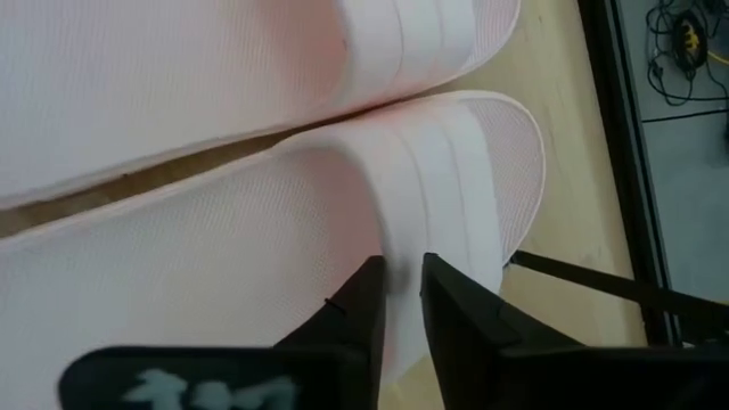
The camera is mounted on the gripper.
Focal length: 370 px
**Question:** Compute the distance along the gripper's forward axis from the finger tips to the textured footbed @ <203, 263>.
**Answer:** ~14 mm.

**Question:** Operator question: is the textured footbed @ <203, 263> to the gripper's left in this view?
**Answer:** Yes.

